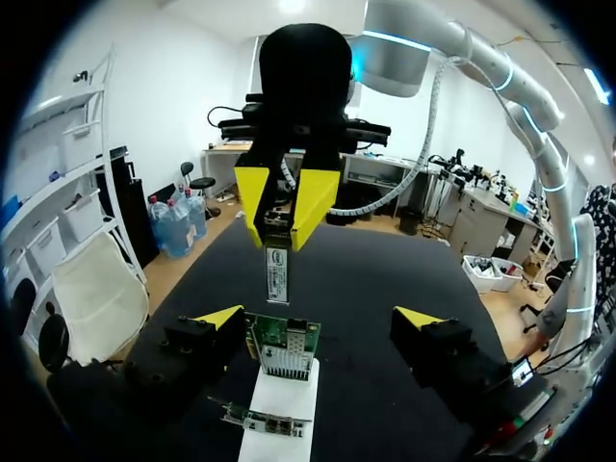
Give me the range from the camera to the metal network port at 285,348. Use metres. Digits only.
0.17
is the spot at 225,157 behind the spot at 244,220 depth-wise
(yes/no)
yes
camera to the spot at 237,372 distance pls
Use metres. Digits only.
0.22
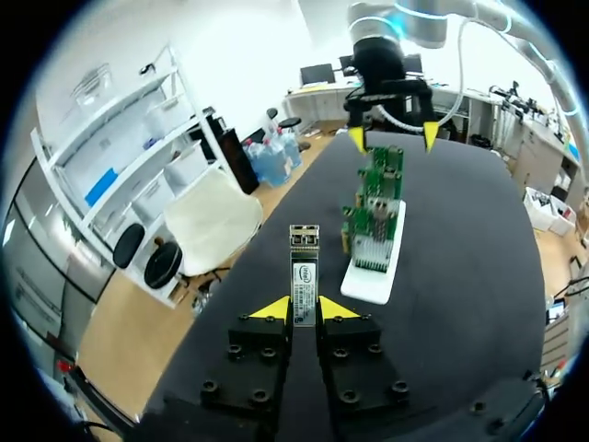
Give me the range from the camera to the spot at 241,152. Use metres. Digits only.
1.81
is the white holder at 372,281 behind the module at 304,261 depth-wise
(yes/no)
yes
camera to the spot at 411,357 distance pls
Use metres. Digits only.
0.19
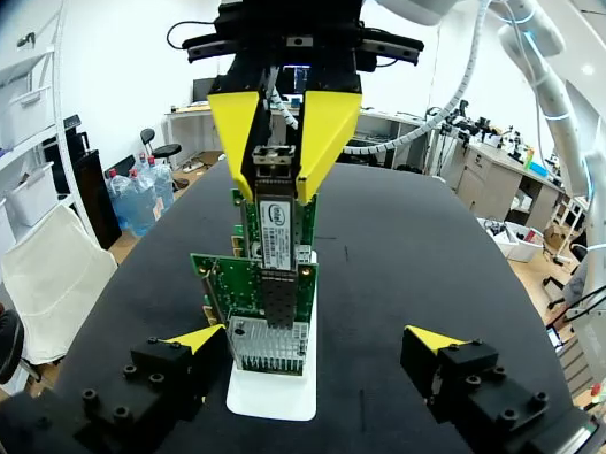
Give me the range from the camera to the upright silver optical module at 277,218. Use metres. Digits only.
0.09
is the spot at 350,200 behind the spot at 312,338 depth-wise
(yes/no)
yes
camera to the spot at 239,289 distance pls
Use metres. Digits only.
0.13
